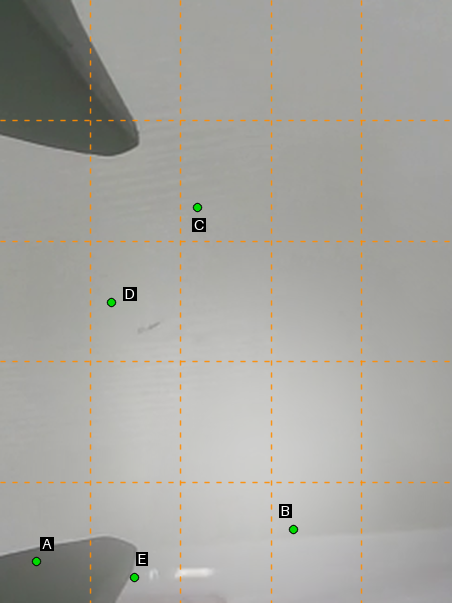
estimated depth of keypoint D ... 13.5 in
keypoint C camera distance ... 13.8 in
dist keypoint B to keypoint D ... 5.2 in
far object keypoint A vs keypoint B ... keypoint B
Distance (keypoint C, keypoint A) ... 9.3 in
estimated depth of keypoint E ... 8.2 in
